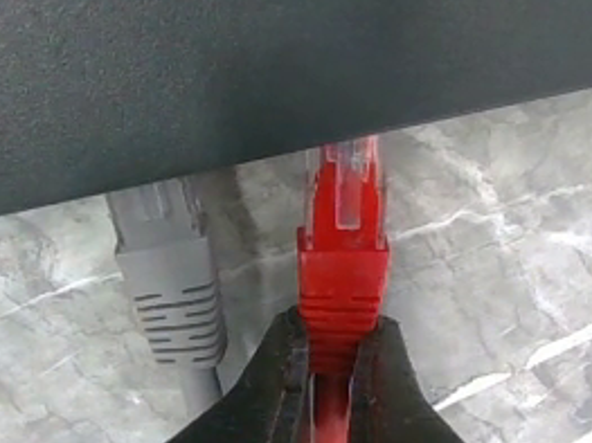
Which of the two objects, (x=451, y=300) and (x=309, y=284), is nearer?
(x=309, y=284)

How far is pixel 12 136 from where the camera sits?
0.11m

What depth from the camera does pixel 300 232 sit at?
14.0 centimetres

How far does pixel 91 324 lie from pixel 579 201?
84 mm

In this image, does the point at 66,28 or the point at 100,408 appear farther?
the point at 100,408

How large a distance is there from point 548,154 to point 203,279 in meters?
0.06

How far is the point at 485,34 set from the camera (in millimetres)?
109

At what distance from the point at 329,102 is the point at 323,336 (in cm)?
3.7

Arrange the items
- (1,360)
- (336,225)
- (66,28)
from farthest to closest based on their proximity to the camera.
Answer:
1. (1,360)
2. (336,225)
3. (66,28)

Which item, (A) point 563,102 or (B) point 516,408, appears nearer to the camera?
(A) point 563,102

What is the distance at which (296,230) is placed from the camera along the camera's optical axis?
14.4 cm

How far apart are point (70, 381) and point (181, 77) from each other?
66mm

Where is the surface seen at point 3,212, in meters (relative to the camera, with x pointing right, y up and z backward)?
(-0.037, 0.001, -0.115)

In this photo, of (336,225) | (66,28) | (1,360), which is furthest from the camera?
(1,360)

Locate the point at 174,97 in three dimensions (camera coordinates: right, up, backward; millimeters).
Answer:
(-15, 15, -110)

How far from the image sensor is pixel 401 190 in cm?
14.3

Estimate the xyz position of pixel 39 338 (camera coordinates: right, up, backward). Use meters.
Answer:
(-0.042, -0.019, -0.149)

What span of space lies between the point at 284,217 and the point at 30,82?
0.05 metres

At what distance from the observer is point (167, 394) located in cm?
15.4

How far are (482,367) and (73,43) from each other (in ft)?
0.30

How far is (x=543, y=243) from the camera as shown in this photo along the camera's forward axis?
0.15 m

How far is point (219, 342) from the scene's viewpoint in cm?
13.9

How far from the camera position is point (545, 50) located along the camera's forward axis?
110 mm
